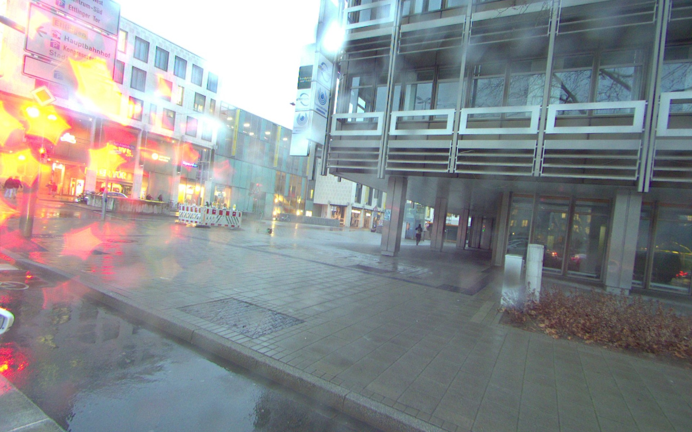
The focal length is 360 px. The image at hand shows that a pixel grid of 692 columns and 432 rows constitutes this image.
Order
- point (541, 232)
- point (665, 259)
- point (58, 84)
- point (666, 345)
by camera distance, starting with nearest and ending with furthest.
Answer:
1. point (666, 345)
2. point (58, 84)
3. point (541, 232)
4. point (665, 259)

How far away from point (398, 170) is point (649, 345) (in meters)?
8.55

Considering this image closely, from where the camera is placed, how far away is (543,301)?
6571 millimetres

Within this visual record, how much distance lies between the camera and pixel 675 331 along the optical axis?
571cm

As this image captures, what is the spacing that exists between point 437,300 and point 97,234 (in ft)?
34.0

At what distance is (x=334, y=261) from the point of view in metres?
11.2

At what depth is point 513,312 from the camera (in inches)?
240

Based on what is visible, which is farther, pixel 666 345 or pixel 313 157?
pixel 313 157

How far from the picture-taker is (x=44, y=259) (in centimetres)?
711

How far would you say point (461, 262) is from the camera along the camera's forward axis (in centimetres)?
1486

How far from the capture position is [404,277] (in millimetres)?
9510

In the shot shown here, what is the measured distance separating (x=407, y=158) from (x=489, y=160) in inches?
116

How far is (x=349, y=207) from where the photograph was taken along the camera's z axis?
7512 cm

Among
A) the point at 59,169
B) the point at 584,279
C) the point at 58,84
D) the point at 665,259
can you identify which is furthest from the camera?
the point at 59,169

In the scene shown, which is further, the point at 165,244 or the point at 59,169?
the point at 59,169

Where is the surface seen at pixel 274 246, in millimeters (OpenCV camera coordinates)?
(-2751, 748, 13342)

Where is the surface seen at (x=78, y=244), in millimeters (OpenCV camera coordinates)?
(-7036, 469, 9280)

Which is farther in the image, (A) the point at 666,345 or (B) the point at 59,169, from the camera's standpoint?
(B) the point at 59,169

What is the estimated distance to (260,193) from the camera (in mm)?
25065

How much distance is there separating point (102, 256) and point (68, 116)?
44.0 m

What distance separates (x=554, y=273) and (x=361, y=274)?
9.16 meters

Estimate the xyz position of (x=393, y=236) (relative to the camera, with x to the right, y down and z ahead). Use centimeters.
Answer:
(182, 41, 1411)

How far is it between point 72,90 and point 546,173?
44.6 ft
